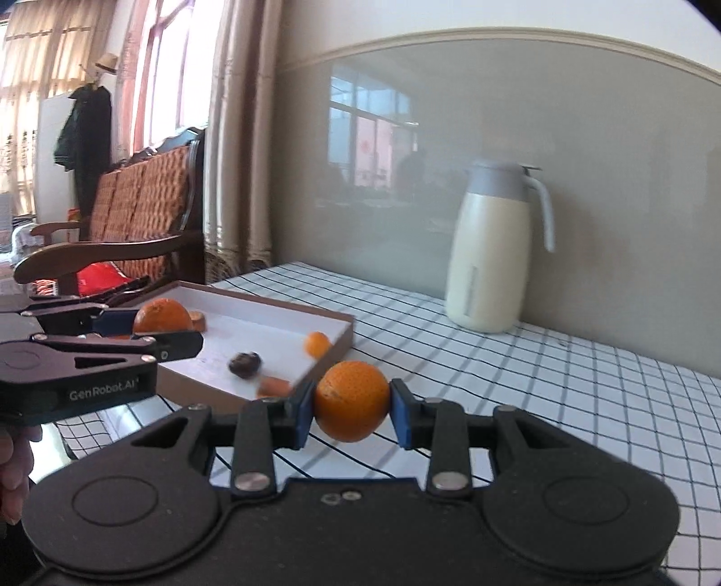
lens-to-spot at <419, 190> distance (m) = 0.640
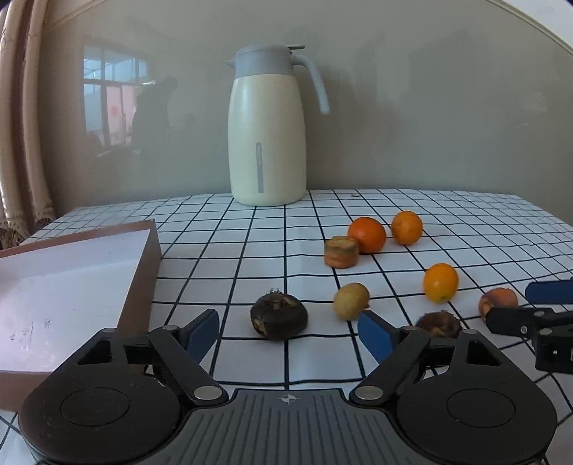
lens-to-spot at <513, 151> distance (m) = 0.515
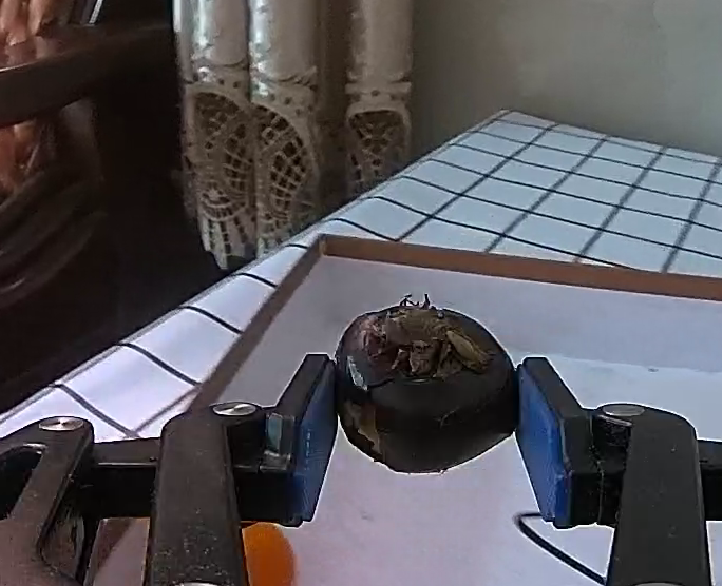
lens-to-spot at <102, 462> distance (m) = 0.099
